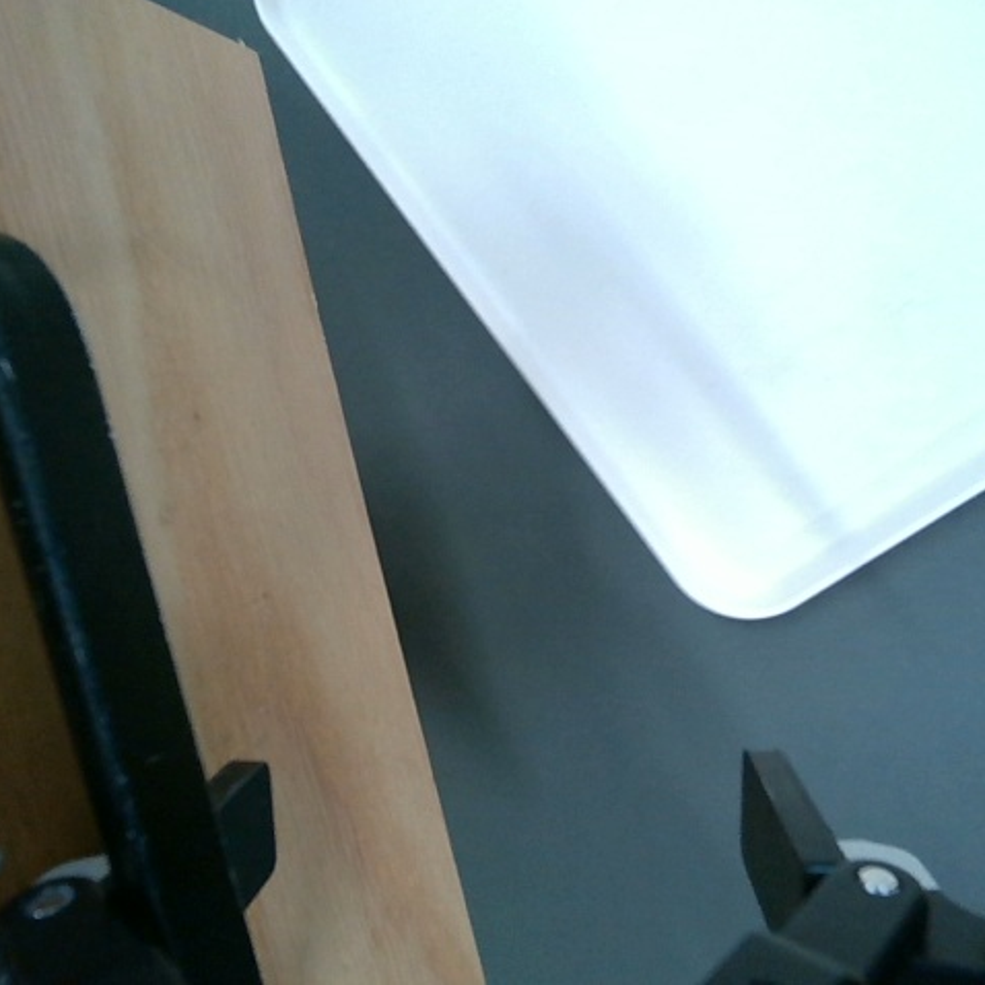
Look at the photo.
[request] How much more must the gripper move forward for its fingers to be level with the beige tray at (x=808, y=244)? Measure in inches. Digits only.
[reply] 6.5
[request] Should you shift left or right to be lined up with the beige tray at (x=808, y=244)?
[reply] right
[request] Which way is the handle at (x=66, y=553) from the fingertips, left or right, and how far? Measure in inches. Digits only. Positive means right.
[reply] -1.8
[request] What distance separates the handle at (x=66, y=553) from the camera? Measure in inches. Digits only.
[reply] 3.6
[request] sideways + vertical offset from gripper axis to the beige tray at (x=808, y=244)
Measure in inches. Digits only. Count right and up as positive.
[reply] [4.3, 5.0]
